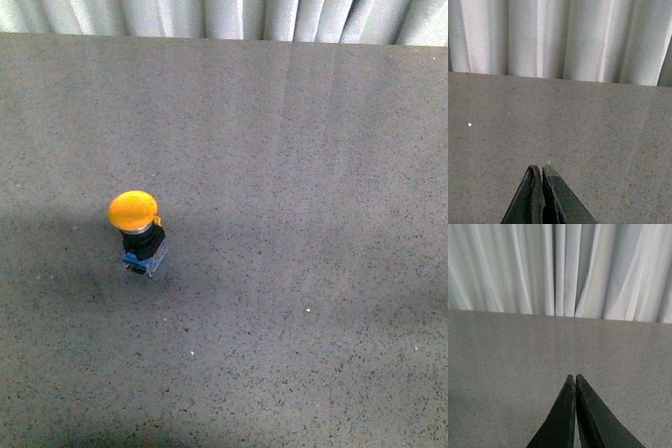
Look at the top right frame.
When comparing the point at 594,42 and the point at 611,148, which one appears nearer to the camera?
the point at 611,148

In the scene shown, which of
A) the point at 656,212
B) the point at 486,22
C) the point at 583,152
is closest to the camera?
the point at 656,212

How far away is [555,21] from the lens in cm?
66.5

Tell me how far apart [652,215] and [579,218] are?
36.5 cm

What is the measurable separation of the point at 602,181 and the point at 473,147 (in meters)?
0.21

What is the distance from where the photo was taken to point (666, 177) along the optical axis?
0.47 meters

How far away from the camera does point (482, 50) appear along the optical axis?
67.1 cm

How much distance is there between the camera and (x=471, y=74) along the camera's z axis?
716 mm

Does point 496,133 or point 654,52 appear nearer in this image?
point 496,133

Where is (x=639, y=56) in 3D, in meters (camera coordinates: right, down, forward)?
(0.167, -0.119, 0.692)

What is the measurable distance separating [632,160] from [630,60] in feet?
0.96

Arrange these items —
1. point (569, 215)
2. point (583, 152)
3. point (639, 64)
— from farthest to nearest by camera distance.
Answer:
point (639, 64) → point (583, 152) → point (569, 215)

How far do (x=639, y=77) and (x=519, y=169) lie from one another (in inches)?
15.36

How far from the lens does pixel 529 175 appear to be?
0.09 metres

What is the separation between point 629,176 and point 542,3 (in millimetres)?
376

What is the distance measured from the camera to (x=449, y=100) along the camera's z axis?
60.6cm

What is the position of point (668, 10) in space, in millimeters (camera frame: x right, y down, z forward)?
(205, -195, 624)

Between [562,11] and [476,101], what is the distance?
0.856 feet

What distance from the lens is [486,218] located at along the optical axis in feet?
1.22

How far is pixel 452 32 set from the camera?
0.63m

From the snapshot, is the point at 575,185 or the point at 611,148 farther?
the point at 611,148

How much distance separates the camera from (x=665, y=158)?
0.51 meters

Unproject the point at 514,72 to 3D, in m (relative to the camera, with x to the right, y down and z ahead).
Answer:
(-0.106, -0.091, 0.704)
